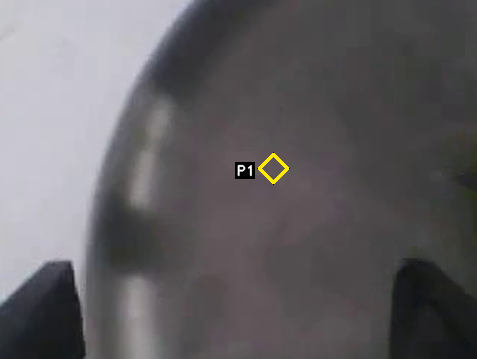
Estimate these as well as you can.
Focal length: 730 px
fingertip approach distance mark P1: 3in.
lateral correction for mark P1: Right.
